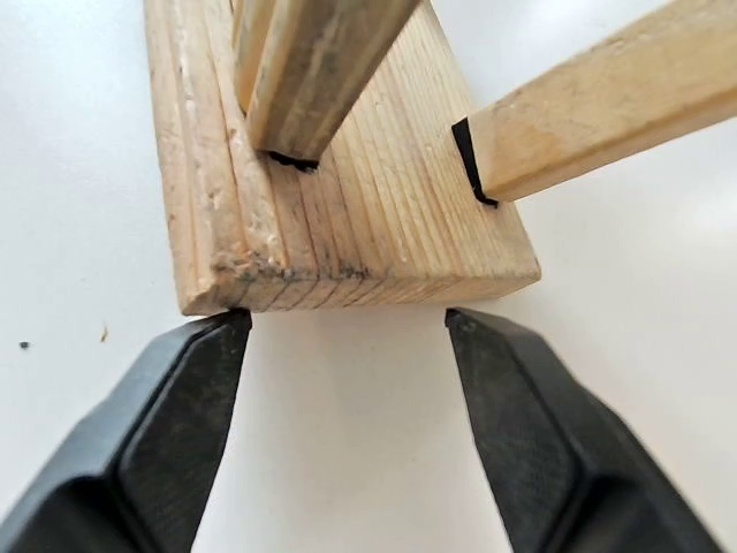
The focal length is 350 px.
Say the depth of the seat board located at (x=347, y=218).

93 millimeters

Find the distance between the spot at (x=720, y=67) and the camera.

86 millimeters

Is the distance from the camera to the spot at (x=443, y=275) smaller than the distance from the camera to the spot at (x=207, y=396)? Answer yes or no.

no

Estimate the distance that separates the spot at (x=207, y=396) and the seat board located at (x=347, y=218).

54 millimeters

